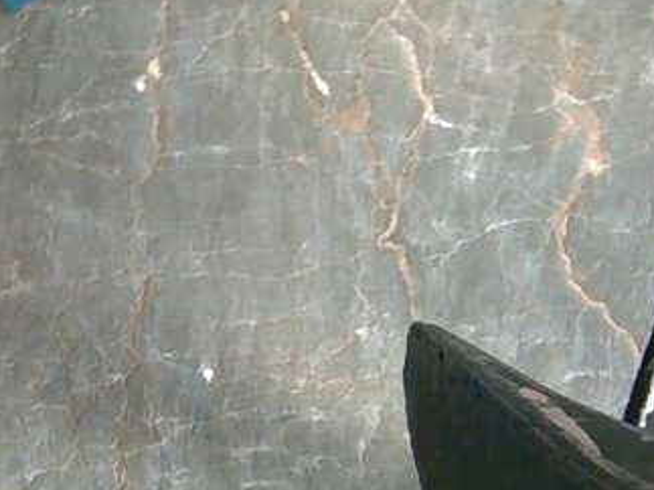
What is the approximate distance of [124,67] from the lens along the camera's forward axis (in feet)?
0.971

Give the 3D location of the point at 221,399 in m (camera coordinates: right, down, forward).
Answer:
(-0.039, 0.057, 0.319)

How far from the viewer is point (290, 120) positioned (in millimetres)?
314

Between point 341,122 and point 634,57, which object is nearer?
point 341,122

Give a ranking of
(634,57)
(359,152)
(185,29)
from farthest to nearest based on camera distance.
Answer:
(634,57)
(359,152)
(185,29)

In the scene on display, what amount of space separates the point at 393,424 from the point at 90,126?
157 mm

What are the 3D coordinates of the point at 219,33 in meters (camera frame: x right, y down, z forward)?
(-0.038, -0.074, 0.303)

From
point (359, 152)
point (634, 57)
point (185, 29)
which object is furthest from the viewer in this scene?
point (634, 57)

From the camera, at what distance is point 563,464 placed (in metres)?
0.096

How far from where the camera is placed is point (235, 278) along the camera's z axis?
1.034ft

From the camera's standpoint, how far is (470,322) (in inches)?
13.41

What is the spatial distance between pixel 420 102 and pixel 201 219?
8.9 centimetres

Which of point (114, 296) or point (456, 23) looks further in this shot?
point (456, 23)

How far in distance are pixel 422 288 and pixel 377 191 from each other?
0.040 meters

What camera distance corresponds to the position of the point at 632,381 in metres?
0.361

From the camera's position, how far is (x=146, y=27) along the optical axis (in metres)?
0.296

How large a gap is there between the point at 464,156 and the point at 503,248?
0.122 feet

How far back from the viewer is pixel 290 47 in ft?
1.019

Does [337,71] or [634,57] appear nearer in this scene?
[337,71]

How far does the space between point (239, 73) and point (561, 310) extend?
0.150m

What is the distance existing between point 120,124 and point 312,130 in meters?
0.068

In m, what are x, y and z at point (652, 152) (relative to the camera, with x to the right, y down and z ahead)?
(0.117, -0.034, 0.351)

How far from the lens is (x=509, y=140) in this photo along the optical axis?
0.336 metres
